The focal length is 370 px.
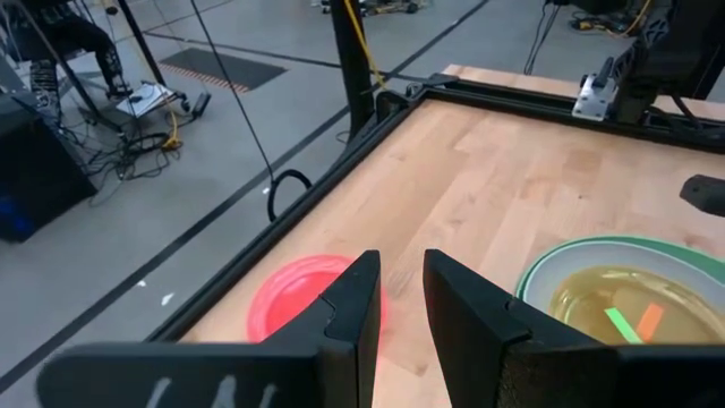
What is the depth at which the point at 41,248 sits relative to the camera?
6.003 feet

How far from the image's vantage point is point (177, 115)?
2.73 meters

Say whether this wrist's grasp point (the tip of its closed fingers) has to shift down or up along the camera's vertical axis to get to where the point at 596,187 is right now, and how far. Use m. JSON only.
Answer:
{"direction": "up", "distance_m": 0.048}

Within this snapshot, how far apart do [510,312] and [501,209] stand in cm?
48.3

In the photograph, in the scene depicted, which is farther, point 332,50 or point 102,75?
point 332,50

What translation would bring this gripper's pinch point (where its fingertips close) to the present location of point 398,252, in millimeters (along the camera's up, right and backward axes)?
(-39, 33, -371)

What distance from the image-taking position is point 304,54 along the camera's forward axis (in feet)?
11.19

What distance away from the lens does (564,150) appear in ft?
1.98

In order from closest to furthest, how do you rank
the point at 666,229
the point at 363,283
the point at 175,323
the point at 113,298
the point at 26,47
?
the point at 363,283 → the point at 175,323 → the point at 666,229 → the point at 113,298 → the point at 26,47

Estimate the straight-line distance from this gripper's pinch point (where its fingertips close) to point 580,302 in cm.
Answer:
33.7

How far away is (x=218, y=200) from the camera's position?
1953 millimetres

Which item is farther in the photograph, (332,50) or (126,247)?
(332,50)

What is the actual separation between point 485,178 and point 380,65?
2.80 m

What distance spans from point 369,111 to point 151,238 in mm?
1274

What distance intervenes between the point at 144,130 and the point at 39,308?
1.39 meters

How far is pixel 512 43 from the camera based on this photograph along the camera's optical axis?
124.38 inches

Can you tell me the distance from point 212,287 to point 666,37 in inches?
27.35

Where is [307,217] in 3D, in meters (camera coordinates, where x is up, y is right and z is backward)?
(-0.014, -0.085, -0.543)

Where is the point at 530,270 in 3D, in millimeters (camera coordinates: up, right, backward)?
(-66, 173, -382)

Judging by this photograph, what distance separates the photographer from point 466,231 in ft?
1.62

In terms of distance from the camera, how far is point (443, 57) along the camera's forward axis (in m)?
3.10

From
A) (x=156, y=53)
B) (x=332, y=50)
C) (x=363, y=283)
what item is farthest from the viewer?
(x=156, y=53)

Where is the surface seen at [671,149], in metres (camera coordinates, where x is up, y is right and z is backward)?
(0.092, 0.484, -0.574)

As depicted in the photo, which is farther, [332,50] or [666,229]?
[332,50]

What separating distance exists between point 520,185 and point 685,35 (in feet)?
0.96

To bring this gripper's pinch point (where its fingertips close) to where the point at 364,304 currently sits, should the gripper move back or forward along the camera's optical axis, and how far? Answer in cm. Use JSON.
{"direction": "back", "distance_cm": 3.8}

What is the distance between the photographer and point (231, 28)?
4.23 metres
